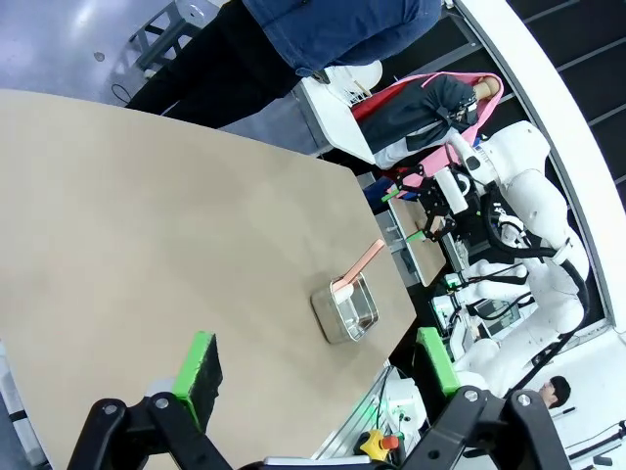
Query: Which has the lower depth value, the spot at pixel <487, 294> or the spot at pixel <396, 293>?
Result: spot at pixel <396, 293>
Query: Range to the spot at pixel <44, 163> (centimeters)? Just the number.
Result: 31.7
Query: Work out how far the spot at pixel <261, 403> is from the camera's viewpoint. Measure in centimeters. Just the number.
Result: 45.7
Query: What distance is there between the spot at pixel <487, 294> and the spot at pixel <578, 337> (centimeters)? Just the number.
Result: 306.8
Query: What's the camera depth reading for the spot at pixel <578, 337> (centimeters)? Just the number.
Result: 365.2
